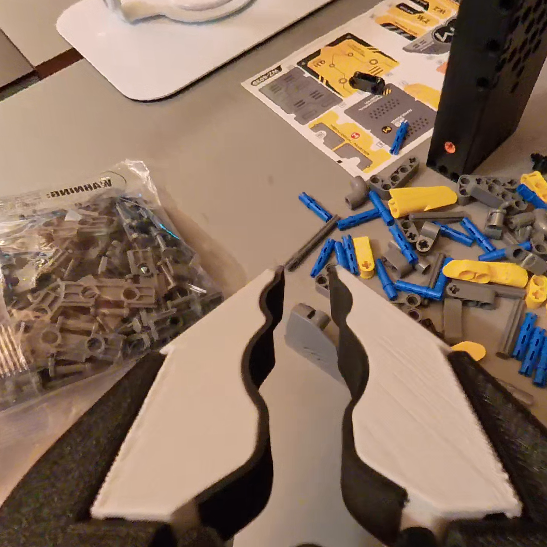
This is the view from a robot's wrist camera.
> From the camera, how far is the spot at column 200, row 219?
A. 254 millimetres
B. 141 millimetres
A.
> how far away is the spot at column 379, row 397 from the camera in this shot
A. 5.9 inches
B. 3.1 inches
B.
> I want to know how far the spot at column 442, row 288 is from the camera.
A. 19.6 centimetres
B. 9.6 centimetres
A.
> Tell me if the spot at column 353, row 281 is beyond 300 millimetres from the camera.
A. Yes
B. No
B.
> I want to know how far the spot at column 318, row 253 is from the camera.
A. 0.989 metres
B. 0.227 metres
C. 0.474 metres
B.
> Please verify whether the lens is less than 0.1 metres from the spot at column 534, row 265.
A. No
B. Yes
A.
